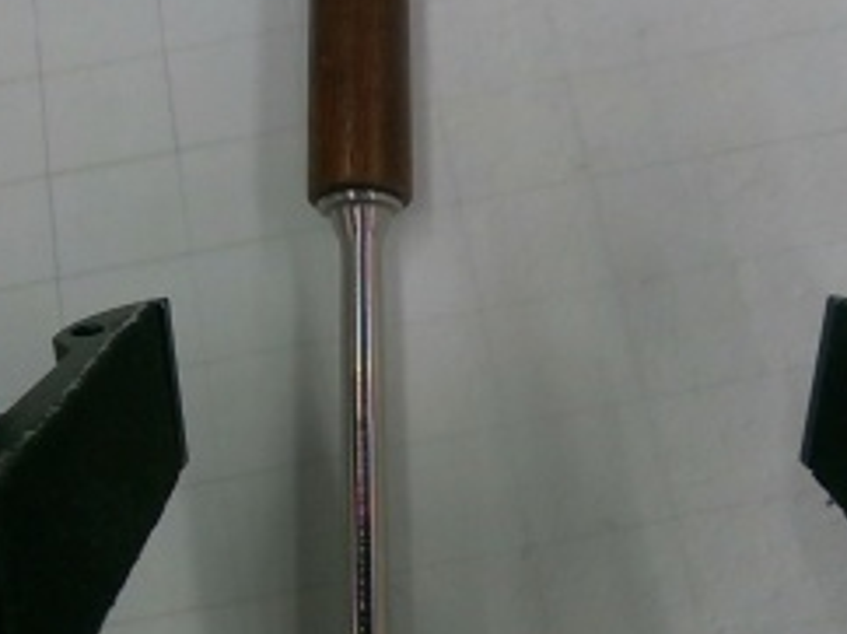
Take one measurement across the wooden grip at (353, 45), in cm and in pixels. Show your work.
Real span ≈ 1.6 cm
Edge pixels: (313, 45), (407, 45)
Span in pixels = 407 - 313 = 94 px
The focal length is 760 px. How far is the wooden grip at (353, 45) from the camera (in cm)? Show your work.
Distance from the camera = focal length * real span / span in pixels = 760 * 1.6 / 94 = 12.9 cm
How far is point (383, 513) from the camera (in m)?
0.12
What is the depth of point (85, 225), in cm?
13.6
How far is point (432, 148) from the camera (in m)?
0.14
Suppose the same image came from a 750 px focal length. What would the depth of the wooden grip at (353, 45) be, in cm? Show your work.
Distance from the camera = focal length * real span / span in pixels = 750 * 1.6 / 94 = 12.8 cm
